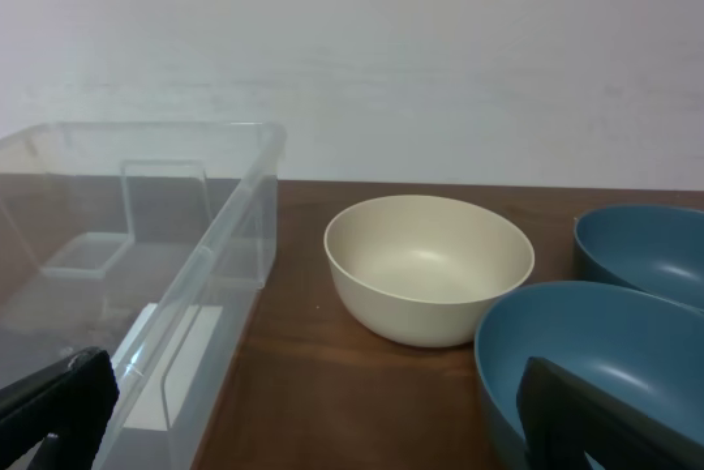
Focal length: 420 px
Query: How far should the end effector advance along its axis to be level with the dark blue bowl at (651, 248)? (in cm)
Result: 28.5 cm ahead.
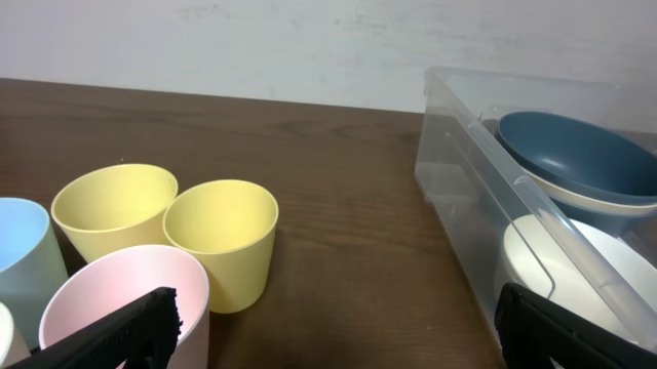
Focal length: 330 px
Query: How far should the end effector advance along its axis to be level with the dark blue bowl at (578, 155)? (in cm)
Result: 30.7 cm ahead.
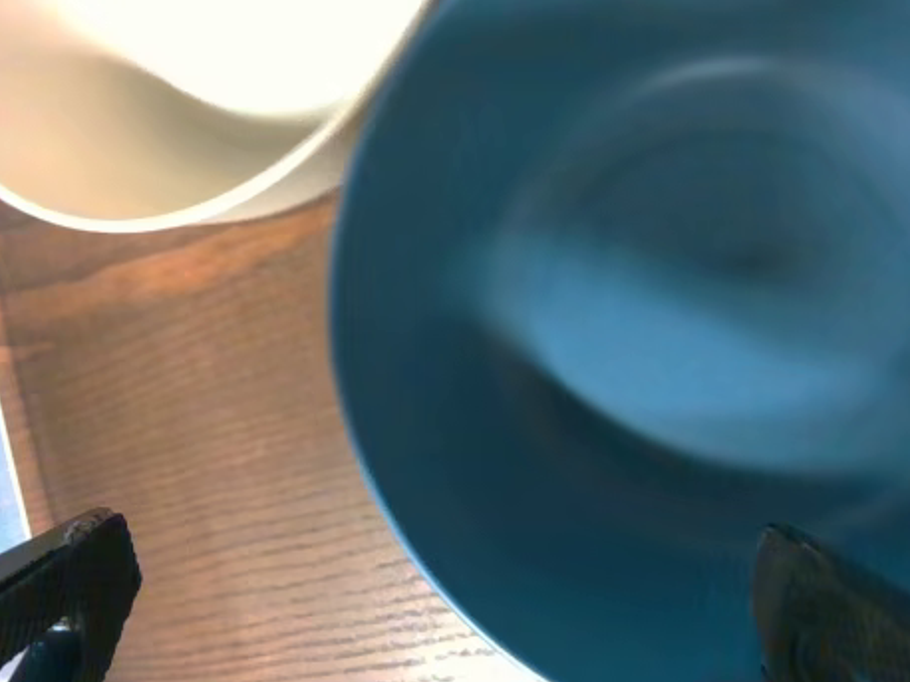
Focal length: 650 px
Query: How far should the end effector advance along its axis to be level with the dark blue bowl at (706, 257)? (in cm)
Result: 9.5 cm ahead.
